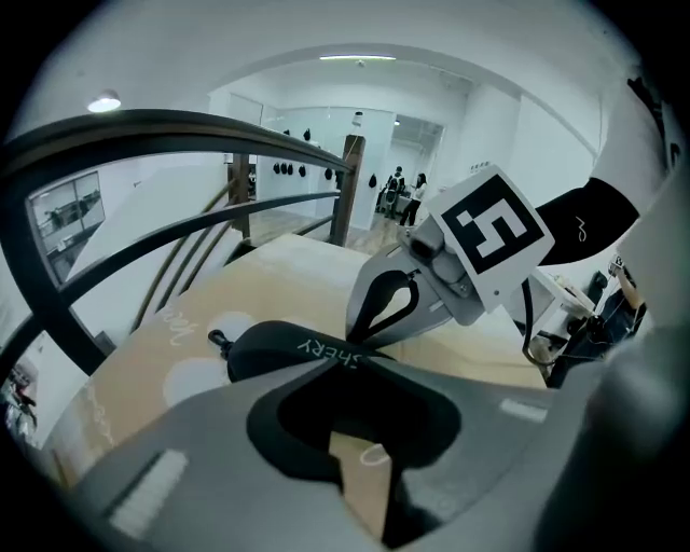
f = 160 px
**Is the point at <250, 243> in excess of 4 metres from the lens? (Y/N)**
N

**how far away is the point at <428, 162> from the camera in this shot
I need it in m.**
approx. 3.36 metres

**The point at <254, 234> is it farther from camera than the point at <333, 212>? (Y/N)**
Y

